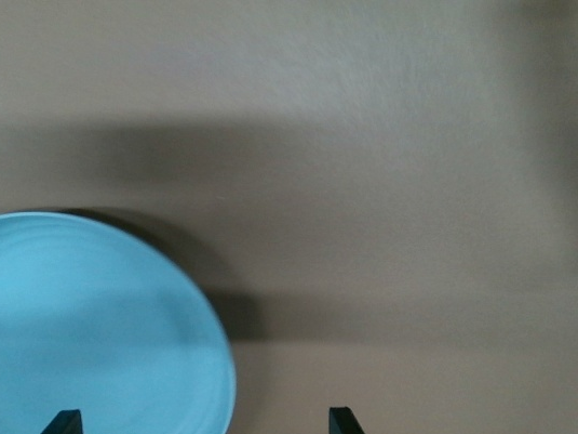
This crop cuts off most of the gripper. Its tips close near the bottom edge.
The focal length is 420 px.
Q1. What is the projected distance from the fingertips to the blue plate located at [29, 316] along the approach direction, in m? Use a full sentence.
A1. Projected onto the approach axis, the distance from the fingertips to the blue plate located at [29, 316] comes to 0.092 metres.

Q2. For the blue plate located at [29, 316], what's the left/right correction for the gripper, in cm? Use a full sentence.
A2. Taken left-right from the claw, the blue plate located at [29, 316] is located 11.3 centimetres left.

